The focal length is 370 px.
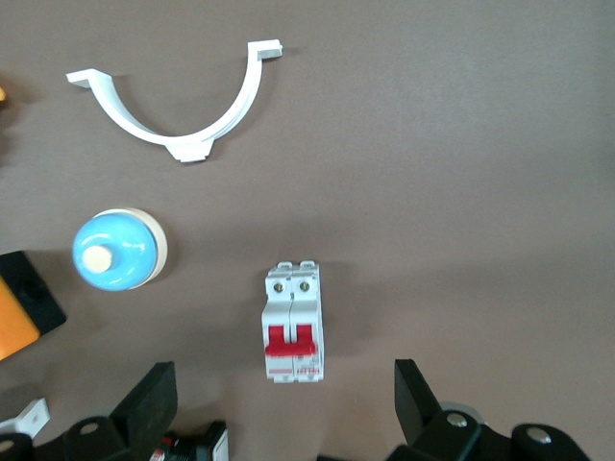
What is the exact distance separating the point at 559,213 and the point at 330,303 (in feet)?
0.611

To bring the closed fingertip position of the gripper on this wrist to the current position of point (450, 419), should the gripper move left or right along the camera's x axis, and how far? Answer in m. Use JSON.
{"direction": "right", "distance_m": 0.050}

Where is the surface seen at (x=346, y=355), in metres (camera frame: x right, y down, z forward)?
(0.030, 0.102, 0.305)

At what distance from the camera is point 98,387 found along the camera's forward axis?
1.058 feet

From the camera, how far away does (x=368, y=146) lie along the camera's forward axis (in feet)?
0.907

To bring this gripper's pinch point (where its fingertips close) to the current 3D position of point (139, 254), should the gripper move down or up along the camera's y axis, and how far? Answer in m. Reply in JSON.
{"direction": "up", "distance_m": 0.044}

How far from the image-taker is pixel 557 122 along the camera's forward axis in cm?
26.6

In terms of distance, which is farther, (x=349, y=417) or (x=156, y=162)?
(x=349, y=417)

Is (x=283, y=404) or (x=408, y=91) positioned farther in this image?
(x=283, y=404)

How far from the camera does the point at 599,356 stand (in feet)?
0.957

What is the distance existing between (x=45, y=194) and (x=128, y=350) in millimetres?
144

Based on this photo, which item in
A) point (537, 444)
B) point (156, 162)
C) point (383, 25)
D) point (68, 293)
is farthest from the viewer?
point (68, 293)

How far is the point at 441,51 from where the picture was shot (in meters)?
0.263

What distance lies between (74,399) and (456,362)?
331 millimetres

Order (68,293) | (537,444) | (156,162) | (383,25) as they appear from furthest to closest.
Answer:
1. (68,293)
2. (156,162)
3. (383,25)
4. (537,444)

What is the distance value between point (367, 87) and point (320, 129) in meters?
0.045

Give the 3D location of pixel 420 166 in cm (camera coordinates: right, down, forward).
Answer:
(8.2, -4.9, 27.7)

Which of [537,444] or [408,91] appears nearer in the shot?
[537,444]

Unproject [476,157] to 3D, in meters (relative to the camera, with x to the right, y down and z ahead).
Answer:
(0.123, -0.055, 0.273)

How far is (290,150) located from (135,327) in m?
0.197

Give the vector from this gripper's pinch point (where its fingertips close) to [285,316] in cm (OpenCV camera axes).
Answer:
(-0.4, -0.7, 7.0)

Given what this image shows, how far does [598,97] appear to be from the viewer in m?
0.262

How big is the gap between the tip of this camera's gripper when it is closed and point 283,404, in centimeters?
17.5

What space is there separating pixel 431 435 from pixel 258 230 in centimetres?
21.4

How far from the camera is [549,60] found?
10.23 inches

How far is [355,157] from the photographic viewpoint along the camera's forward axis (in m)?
0.278

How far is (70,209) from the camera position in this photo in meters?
0.297
